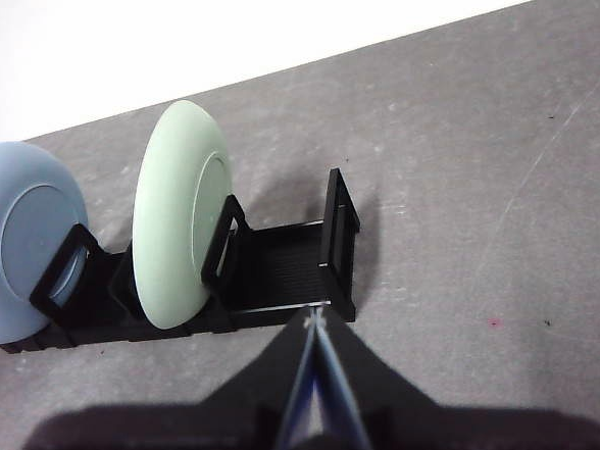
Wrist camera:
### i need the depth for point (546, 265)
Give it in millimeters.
368mm

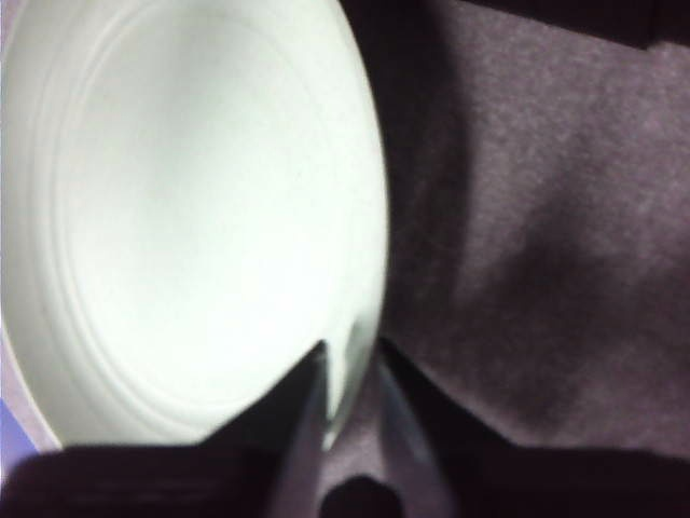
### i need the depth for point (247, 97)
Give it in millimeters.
149mm

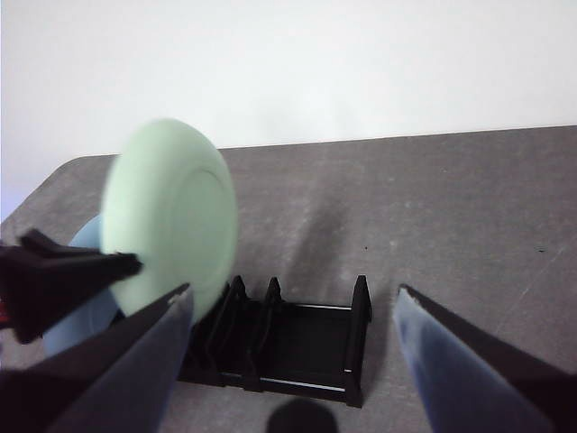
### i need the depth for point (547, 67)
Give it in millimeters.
655mm

